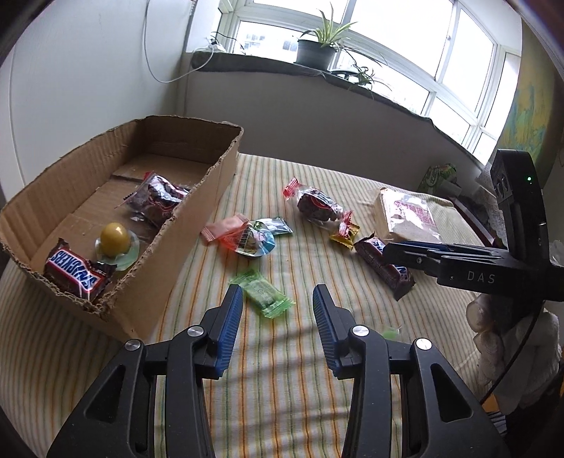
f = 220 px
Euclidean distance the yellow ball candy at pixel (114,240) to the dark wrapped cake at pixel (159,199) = 4.5 cm.
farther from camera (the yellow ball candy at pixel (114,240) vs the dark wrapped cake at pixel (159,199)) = The dark wrapped cake.
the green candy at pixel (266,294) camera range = 14.1 cm.
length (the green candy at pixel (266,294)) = 4.0 cm.
